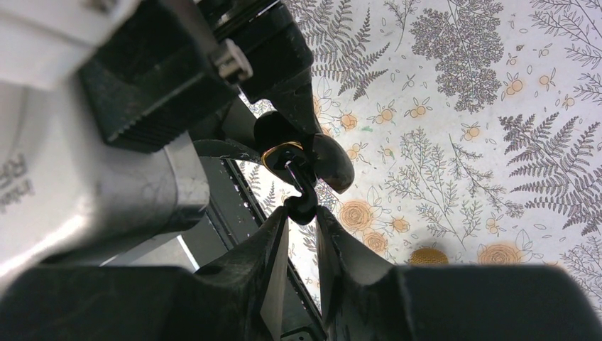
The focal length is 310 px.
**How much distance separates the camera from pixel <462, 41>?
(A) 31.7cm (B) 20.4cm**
(A) 31.7cm

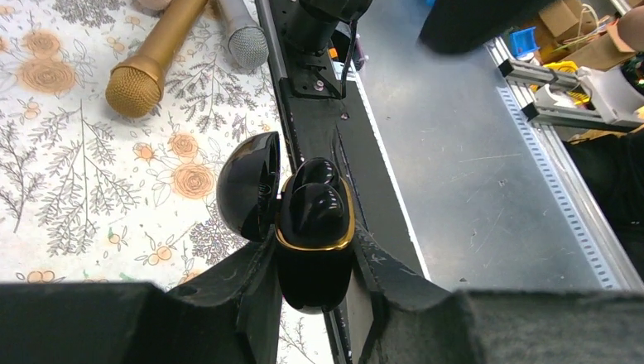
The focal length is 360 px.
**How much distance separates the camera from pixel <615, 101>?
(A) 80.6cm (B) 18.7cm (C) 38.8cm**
(A) 80.6cm

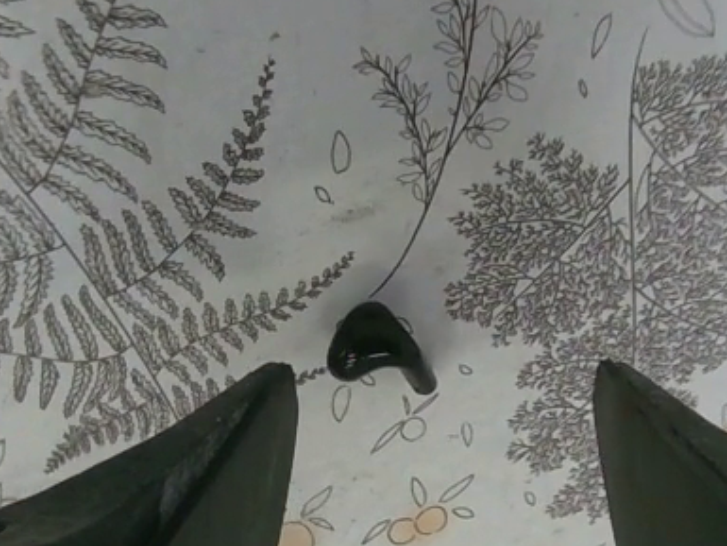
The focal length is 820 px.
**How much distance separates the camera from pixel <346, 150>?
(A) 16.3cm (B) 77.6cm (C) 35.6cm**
(A) 16.3cm

